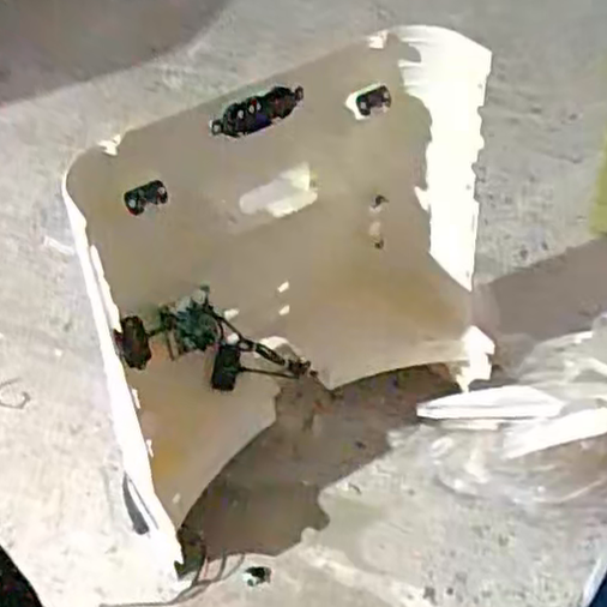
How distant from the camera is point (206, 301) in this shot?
3.032 ft

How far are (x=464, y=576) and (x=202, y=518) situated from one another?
32.1cm

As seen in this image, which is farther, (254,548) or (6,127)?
(6,127)

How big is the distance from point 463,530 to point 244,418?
0.302 metres

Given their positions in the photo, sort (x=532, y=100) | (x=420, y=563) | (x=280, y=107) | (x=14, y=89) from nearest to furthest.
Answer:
(x=280, y=107), (x=420, y=563), (x=14, y=89), (x=532, y=100)

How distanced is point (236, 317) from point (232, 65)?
91.6 centimetres

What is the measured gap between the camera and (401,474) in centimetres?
108.1

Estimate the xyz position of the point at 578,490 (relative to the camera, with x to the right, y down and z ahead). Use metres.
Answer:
(0.255, 0.173, 0.792)

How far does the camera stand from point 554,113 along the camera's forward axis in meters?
1.610

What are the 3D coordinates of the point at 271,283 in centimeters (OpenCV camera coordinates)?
(-3.6, -2.3, 93.9)

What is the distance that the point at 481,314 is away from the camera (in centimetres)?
120.3

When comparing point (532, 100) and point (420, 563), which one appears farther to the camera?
point (532, 100)

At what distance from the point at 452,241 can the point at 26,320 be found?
27.00 inches

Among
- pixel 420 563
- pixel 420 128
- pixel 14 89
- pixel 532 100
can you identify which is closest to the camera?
pixel 420 128

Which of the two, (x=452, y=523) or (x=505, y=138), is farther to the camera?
(x=505, y=138)

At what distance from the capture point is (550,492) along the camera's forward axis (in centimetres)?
81.0

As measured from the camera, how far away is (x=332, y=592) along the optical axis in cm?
99.9

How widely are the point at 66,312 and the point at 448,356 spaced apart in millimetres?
589

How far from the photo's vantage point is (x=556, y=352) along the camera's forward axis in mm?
1085

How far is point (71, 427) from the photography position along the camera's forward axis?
3.852 ft

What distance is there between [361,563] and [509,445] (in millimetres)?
287

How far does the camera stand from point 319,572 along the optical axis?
101.3 centimetres

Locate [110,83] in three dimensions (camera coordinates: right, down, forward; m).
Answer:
(-0.365, -0.418, 1.546)
